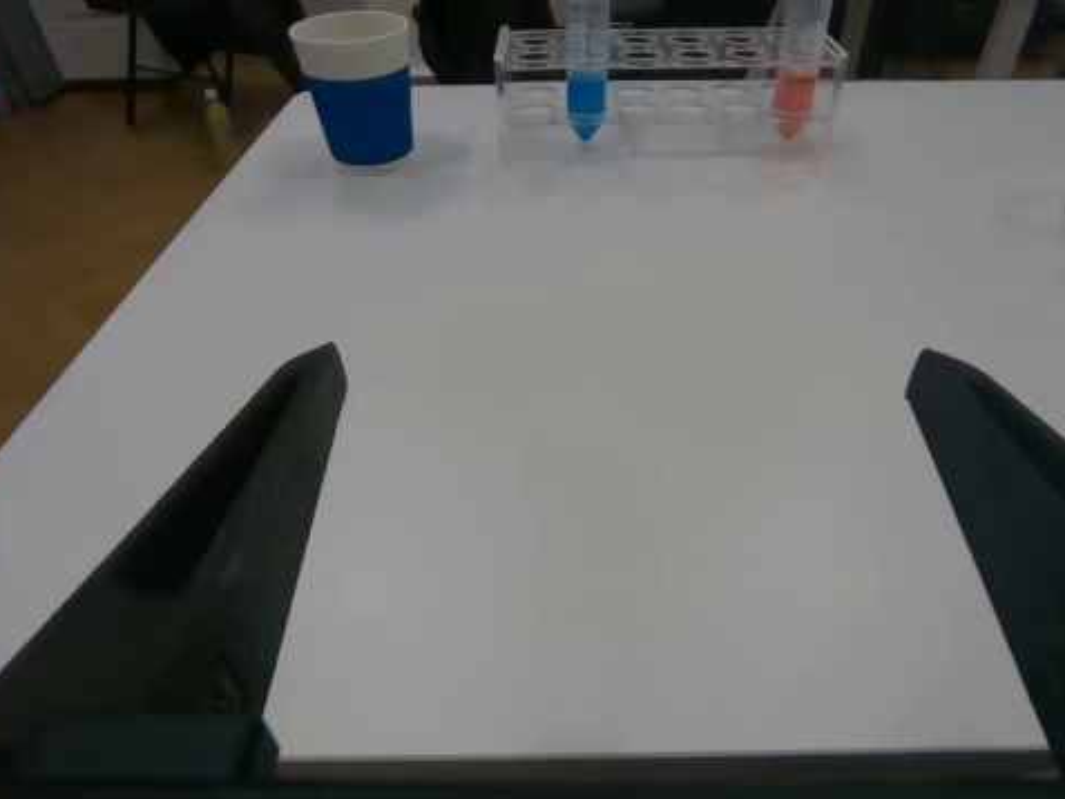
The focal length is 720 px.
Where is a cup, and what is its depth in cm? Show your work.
Pixel: (351, 43)
Edge pixels: (310, 90), (408, 87)
Apparent span = √((408 - 310)² + (90 - 87)²) = 98 px
True span ≈ 6.3 cm
Distance = focal length × true span / apparent span = 720 × 6.3 / 98 = 46.3 cm
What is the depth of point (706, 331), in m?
0.365
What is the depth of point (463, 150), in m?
0.541
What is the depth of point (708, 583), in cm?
25.4
